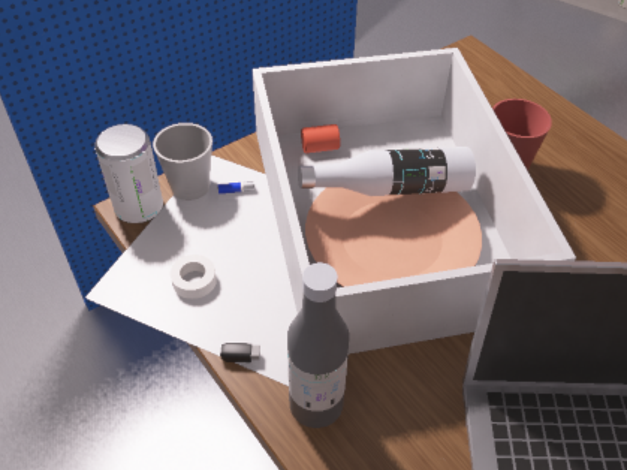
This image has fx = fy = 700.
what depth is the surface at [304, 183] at 35.3 in.
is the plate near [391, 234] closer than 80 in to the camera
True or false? True.
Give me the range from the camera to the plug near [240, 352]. 31.6 in.
